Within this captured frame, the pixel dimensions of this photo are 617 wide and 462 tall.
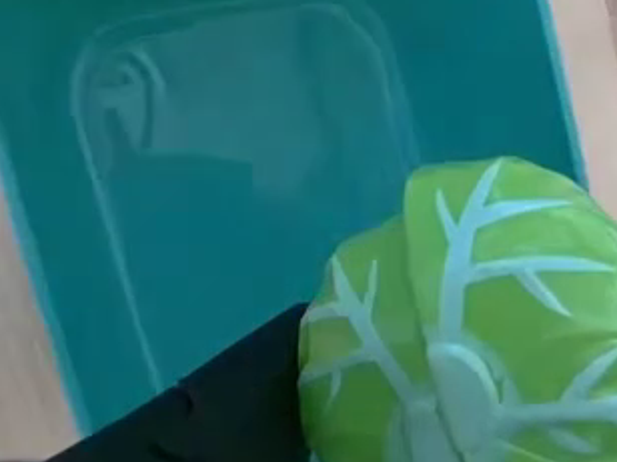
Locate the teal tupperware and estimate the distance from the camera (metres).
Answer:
(235, 123), 0.166 metres

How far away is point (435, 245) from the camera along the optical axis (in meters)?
0.077

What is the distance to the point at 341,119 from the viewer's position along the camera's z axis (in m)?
0.170

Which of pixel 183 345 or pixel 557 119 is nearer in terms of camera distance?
pixel 557 119

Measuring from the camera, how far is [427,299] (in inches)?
2.95

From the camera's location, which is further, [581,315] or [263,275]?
[263,275]

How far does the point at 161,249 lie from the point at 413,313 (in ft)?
0.329

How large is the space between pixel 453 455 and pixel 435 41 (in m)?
0.103

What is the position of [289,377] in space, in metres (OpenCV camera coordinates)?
(-0.002, 0.019, 0.085)

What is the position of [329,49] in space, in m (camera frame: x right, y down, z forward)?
(0.006, -0.046, 0.167)

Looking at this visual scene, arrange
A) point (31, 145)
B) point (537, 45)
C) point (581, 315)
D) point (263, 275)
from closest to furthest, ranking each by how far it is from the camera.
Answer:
1. point (581, 315)
2. point (537, 45)
3. point (31, 145)
4. point (263, 275)

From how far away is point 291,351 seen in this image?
88 mm

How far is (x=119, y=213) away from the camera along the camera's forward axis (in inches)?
6.41

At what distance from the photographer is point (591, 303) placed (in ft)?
0.229

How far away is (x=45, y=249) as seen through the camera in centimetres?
14.8

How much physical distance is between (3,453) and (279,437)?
106 mm

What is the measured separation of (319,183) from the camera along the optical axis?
6.72 inches

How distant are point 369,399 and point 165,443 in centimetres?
2.5
